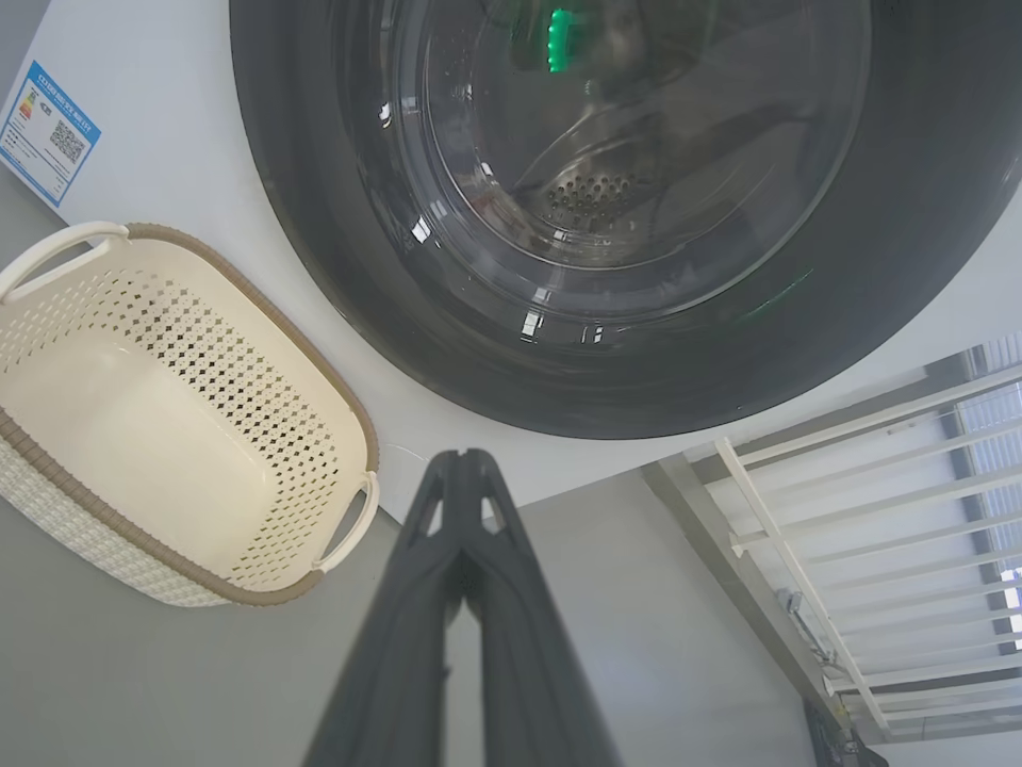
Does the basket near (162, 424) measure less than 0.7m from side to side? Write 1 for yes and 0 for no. 1
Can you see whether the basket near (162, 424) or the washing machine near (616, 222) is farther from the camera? Of the basket near (162, 424) and the washing machine near (616, 222), the more remote from the camera is the basket.
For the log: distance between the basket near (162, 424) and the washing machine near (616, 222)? Taking depth into account, the basket near (162, 424) and the washing machine near (616, 222) are 43.8cm apart.
